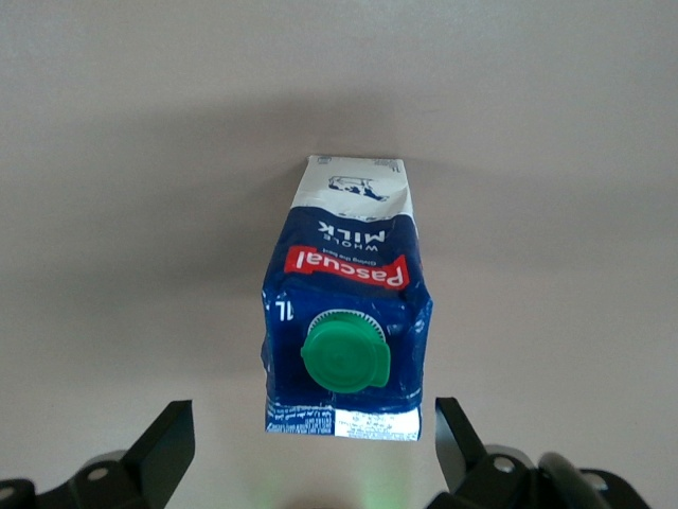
Q: Would recording the width of the green cap near (344, 350) in place of the width of the blue milk carton near (350, 306) overestimate or underestimate the true width of the blue milk carton near (350, 306)?
A. underestimate
B. overestimate
A: A
Q: Suppose the green cap near (344, 350) and the blue milk carton near (350, 306) traded containers that were each made to measure. Which would end up with spare room, the green cap near (344, 350) or the blue milk carton near (350, 306)?
A. the blue milk carton
B. the green cap
A: B
